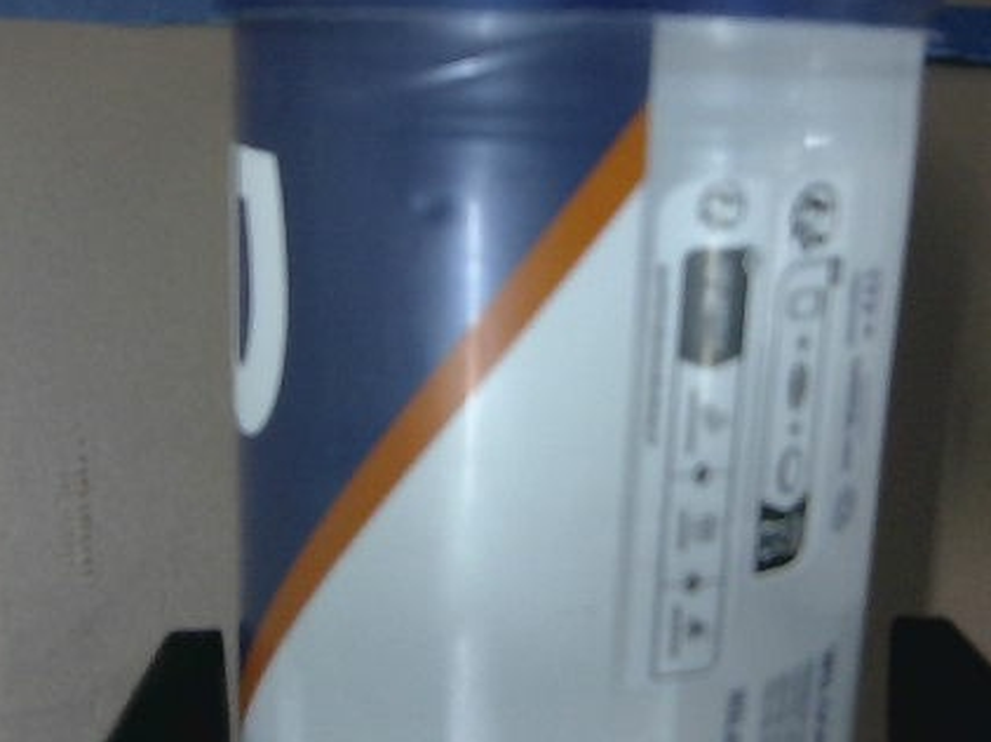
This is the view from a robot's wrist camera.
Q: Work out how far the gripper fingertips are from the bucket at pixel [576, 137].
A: 9.8 cm in a straight line.
